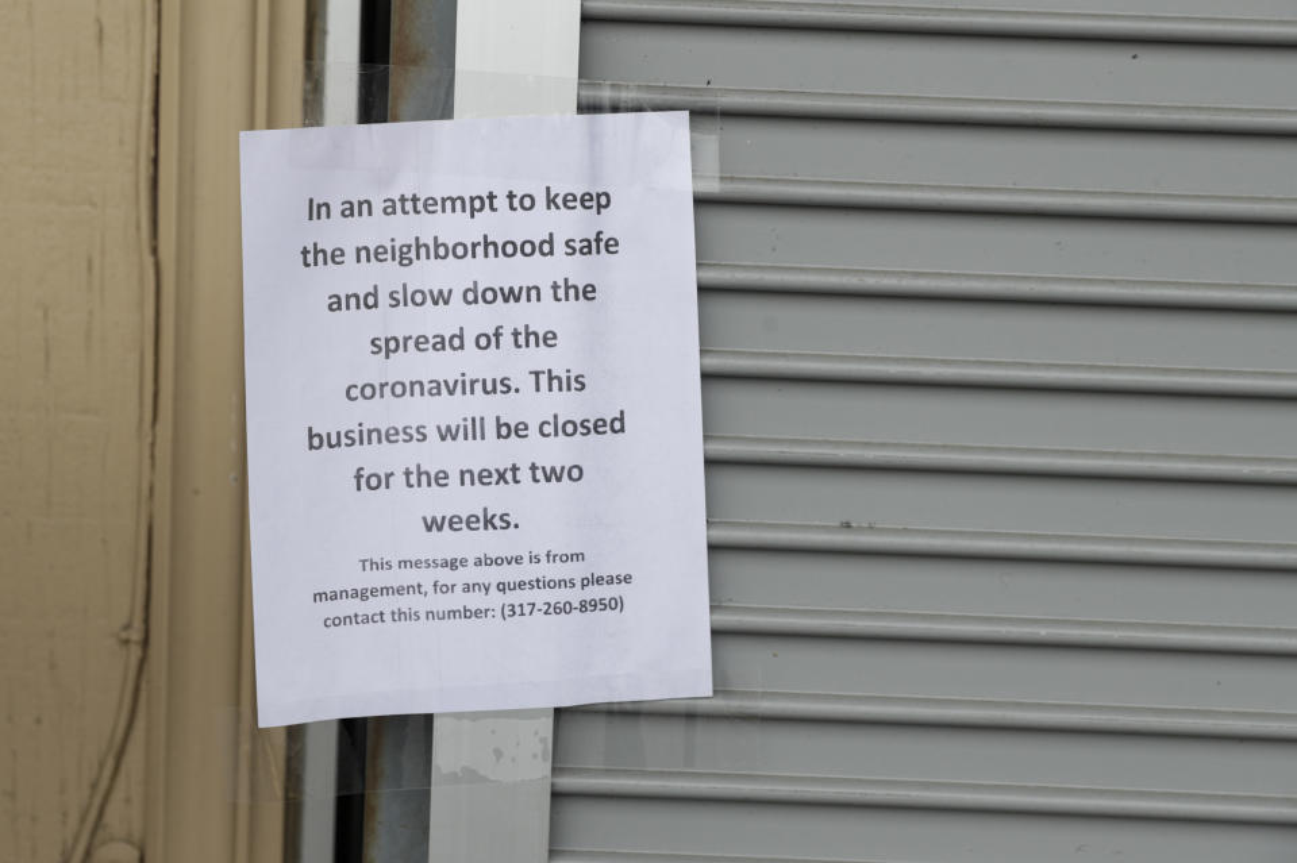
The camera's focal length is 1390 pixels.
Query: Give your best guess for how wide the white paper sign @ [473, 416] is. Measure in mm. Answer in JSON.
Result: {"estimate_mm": 210}
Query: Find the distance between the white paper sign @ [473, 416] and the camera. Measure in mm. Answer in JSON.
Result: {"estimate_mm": 657}
